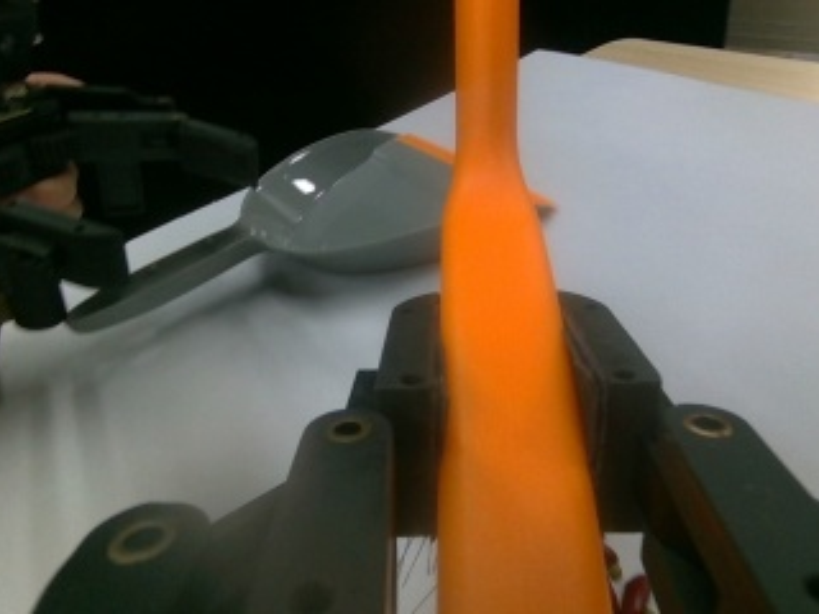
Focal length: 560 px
**Question:** Reading the scene left to right like a line of text, which comes first, the grey handle @ <200, 262> or the orange handle @ <520, 564>?
**Answer:** the grey handle

**Question:** Putting the grey handle @ <200, 262> into the spot the orange handle @ <520, 564> currently occupies means moving it which way in the image, right or left?
**Answer:** right

**Question:** If depth is the z coordinate along the optical axis, pointing away from the lens, is the depth of the orange handle @ <520, 564> higher than that of the grey handle @ <200, 262>?
**Answer:** no

